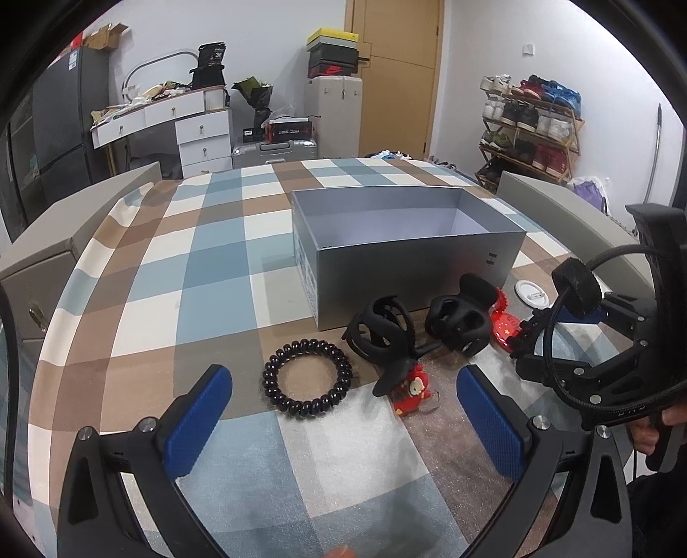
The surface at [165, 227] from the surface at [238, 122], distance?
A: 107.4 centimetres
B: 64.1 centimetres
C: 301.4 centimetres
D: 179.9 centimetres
D: 179.9 centimetres
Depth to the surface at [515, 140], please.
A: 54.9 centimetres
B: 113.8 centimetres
B: 113.8 centimetres
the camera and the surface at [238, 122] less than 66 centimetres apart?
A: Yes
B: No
B: No
